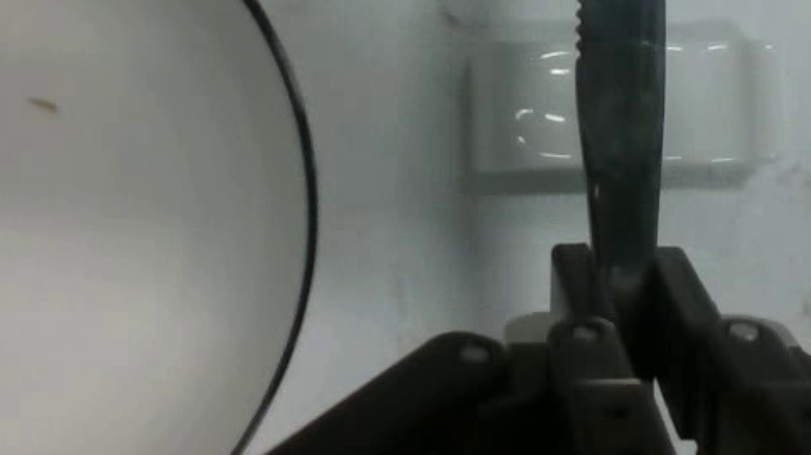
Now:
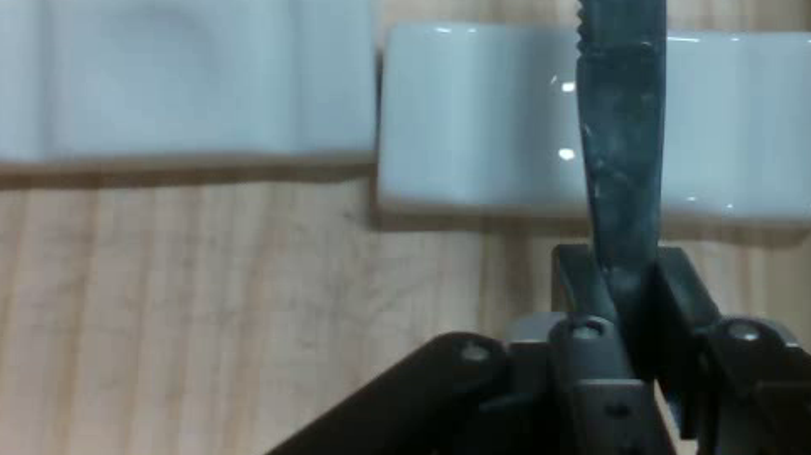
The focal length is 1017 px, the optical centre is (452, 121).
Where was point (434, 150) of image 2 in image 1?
out of view
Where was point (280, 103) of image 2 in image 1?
out of view
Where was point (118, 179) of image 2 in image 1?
out of view
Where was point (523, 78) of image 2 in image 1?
out of view
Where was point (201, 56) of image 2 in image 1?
out of view
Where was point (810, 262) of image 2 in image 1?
out of view
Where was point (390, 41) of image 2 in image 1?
out of view
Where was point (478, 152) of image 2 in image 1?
out of view
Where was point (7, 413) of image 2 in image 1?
out of view
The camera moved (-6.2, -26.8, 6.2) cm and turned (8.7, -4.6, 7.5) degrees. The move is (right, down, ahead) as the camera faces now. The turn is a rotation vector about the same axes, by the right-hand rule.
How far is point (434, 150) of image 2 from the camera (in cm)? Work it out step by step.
In image 1: out of view, so can't triangulate
Depth ≈ 23.3 cm
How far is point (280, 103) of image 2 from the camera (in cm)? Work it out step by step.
In image 1: out of view, so can't triangulate
Depth ≈ 23.8 cm
